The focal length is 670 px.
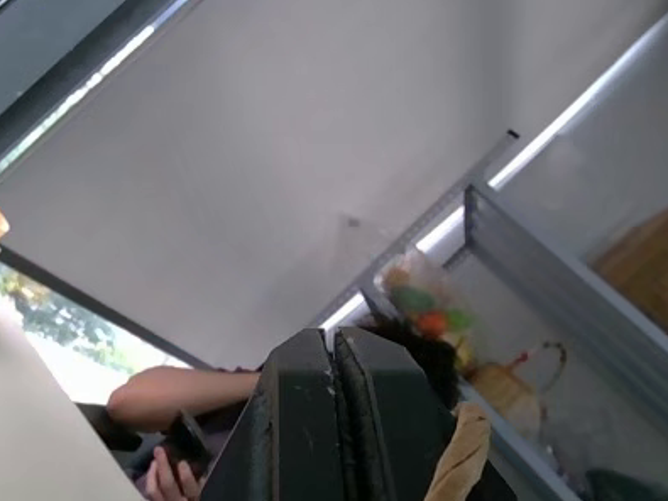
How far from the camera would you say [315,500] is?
2.32 inches

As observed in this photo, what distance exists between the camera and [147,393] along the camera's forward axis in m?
1.106

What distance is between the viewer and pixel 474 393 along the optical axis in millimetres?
1599

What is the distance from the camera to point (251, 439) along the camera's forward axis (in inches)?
2.88

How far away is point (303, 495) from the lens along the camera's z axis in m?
0.059

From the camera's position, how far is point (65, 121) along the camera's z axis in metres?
1.022

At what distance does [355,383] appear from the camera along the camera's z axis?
0.076 m

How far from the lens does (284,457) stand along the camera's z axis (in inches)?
2.48

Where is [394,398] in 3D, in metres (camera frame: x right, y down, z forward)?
(0.007, 0.016, 0.072)

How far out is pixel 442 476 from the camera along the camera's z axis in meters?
0.062
